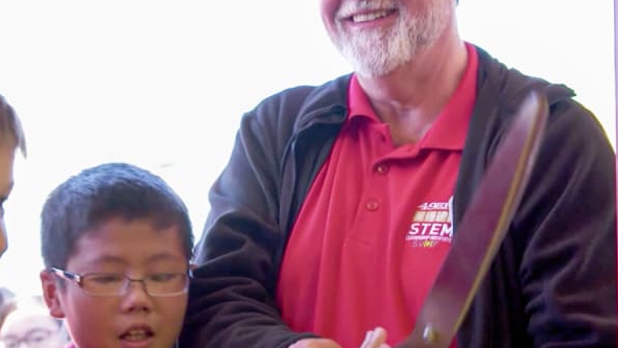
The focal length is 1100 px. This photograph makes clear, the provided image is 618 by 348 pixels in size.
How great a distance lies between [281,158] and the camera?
1.49 m

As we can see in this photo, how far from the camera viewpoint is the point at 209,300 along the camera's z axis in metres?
1.40

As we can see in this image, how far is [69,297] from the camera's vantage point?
4.59 ft

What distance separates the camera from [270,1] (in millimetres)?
1608

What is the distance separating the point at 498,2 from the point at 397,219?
405 millimetres

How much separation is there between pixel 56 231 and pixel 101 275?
0.29 ft

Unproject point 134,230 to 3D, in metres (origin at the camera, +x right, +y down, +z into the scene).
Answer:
(-0.22, 0.07, 1.39)

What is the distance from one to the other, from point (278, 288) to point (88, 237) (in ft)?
0.84

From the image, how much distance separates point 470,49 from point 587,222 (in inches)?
12.3

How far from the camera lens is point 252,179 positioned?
148 centimetres

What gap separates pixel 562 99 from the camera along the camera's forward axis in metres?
1.40

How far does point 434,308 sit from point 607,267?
0.83 feet

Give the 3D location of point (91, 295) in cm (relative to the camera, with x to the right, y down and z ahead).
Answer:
(-28, 15, 139)

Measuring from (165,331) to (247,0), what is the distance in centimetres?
52

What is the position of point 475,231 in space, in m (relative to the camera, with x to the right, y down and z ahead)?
(0.18, 0.06, 1.21)

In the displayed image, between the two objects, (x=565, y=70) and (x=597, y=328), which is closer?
(x=597, y=328)

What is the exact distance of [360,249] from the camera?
4.65 ft

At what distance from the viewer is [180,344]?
1435 mm

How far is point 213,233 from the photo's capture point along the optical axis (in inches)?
57.1
